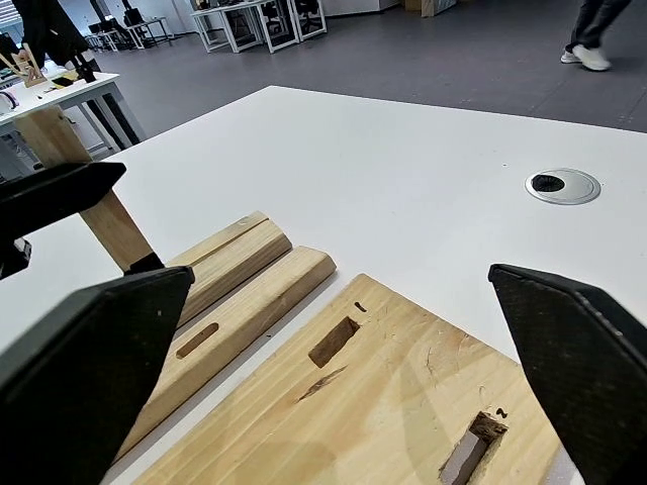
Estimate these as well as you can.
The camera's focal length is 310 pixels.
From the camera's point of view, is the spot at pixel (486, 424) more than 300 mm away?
No
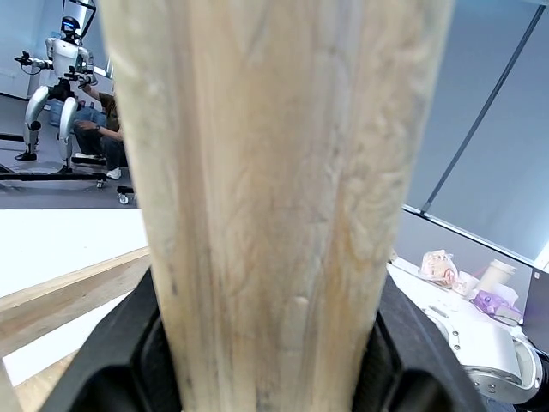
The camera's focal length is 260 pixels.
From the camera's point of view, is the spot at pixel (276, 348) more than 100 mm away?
No
